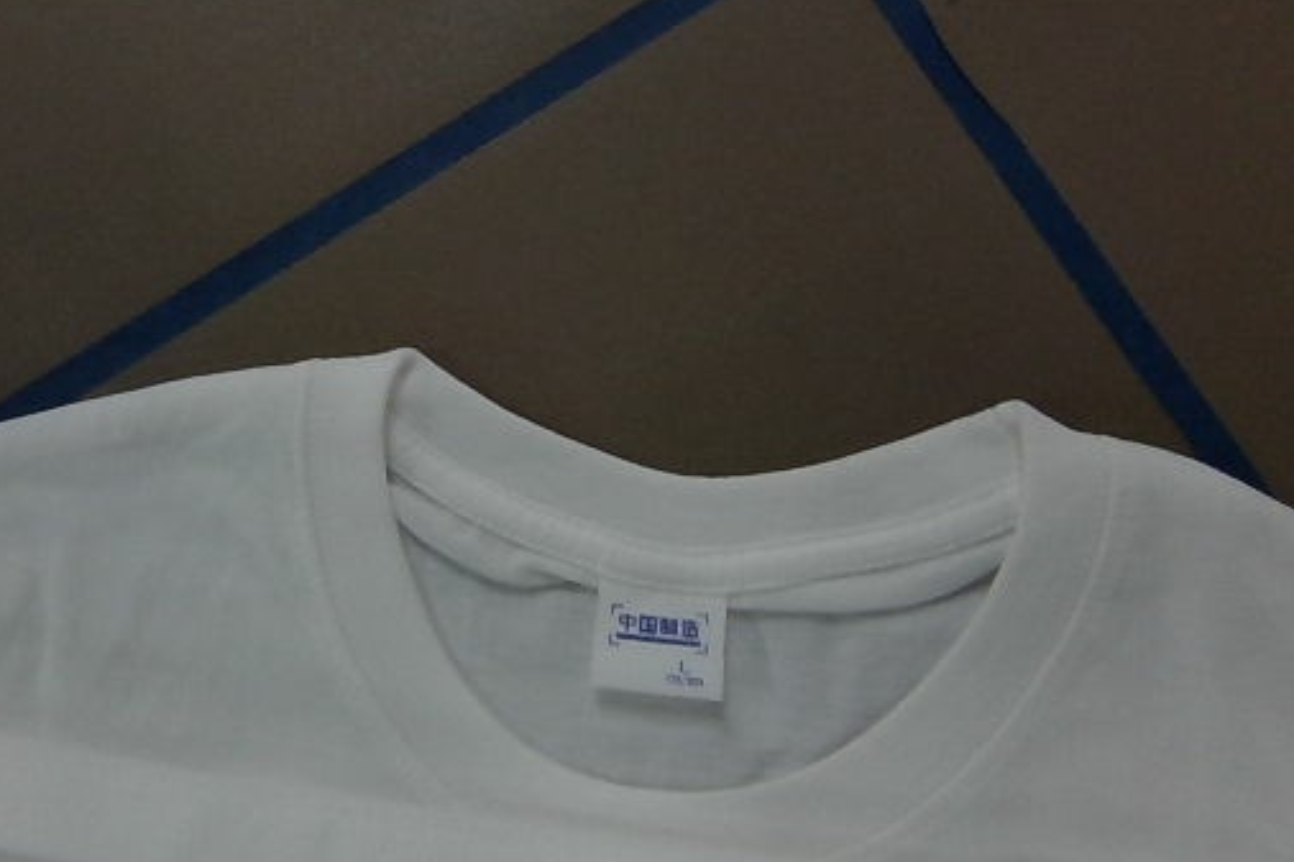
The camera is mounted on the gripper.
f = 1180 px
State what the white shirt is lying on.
A brown surface with blue strips

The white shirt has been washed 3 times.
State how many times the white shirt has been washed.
3 times

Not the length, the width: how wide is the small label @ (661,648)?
The breadth of the small label @ (661,648) is about 30mm.

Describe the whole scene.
A white crew-neck T-shirt lies spread out on a plain brown surface, with its collar and shoulders in view. A white tag with blue printing is sewn inside the back of the neck. Two dark blue strips run diagonally across the surface above the shirt.

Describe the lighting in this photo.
Dim and soft

